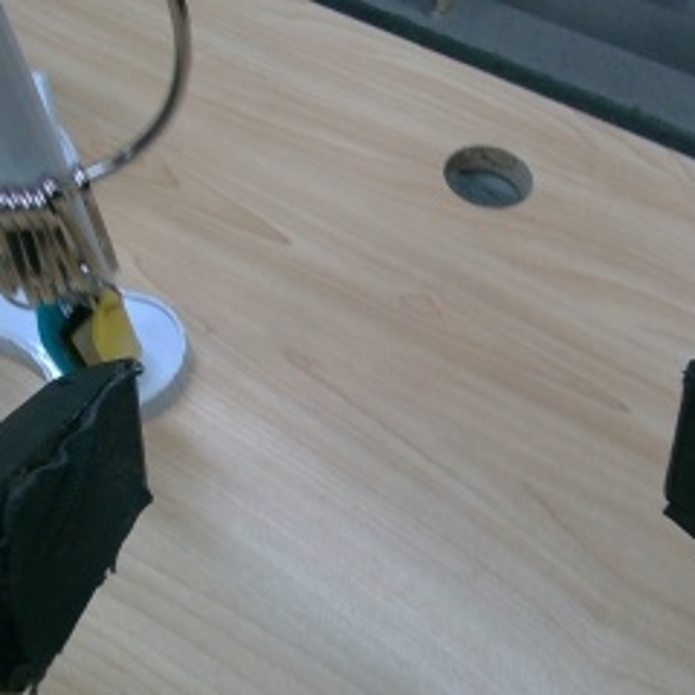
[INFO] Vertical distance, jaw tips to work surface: 14.3 centimetres
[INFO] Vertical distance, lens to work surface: 24.2 centimetres
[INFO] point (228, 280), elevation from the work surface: 0.0 centimetres
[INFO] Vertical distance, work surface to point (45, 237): 10.6 centimetres
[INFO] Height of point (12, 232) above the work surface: 11.0 centimetres
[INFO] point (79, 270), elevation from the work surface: 9.2 centimetres
